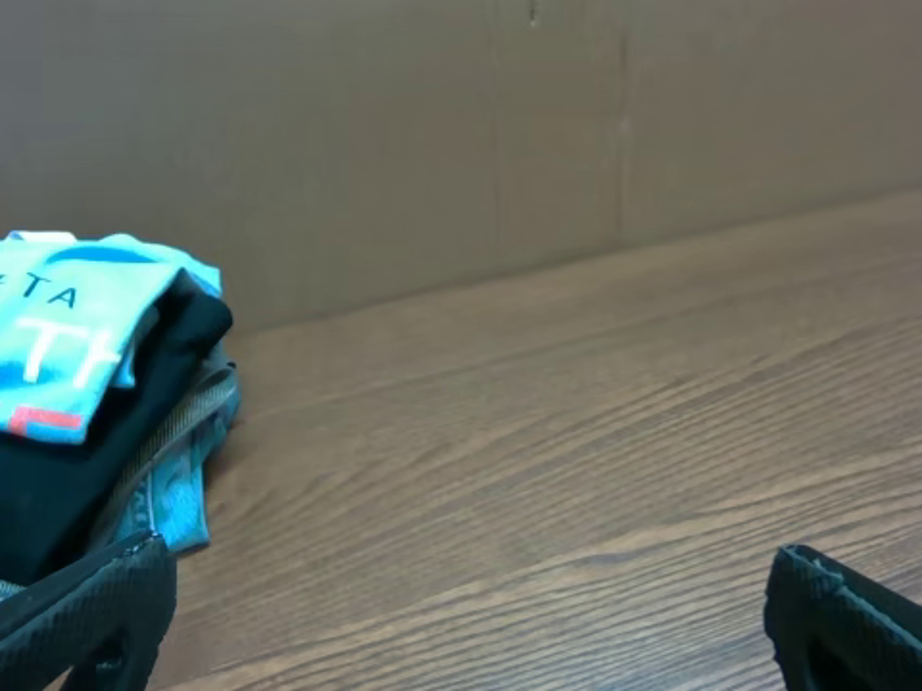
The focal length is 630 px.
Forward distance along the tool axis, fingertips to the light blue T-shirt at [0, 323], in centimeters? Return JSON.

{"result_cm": 19.1}

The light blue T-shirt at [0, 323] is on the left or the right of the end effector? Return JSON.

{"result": "left"}

